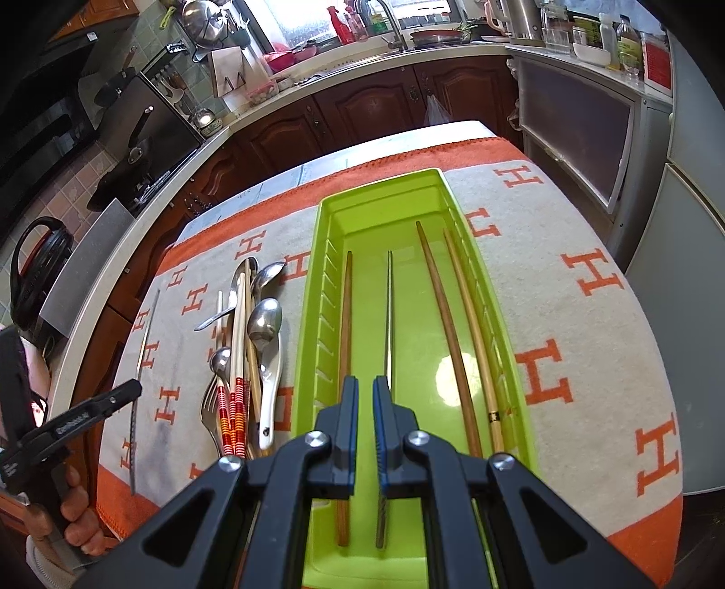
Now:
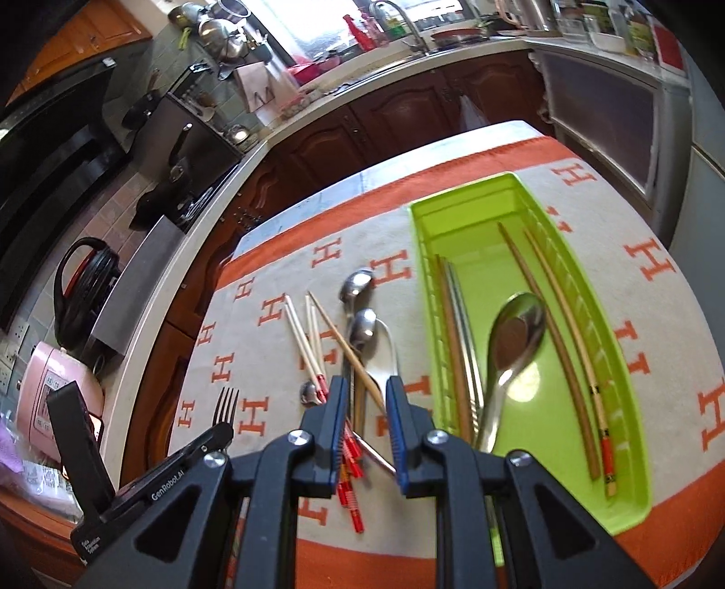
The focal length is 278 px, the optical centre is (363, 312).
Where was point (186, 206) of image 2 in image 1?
[143, 189]
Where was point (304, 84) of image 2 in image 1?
[277, 71]
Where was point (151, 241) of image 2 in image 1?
[100, 224]
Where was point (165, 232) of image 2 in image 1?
[115, 215]
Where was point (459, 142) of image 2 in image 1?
[404, 138]
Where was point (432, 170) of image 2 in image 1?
[368, 165]
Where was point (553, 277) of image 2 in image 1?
[465, 283]
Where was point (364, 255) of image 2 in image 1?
[281, 249]
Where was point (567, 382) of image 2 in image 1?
[463, 403]
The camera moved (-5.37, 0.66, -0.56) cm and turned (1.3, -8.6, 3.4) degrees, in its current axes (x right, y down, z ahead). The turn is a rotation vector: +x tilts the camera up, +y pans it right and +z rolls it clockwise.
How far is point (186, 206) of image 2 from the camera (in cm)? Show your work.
Same point in image 1: (143, 189)
Lens distortion: too large to triangulate
Depth by eye ~ 76.5 cm
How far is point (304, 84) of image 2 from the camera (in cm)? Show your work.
Same point in image 1: (277, 71)
Lens distortion: too large to triangulate
Depth by eye ~ 110.3 cm
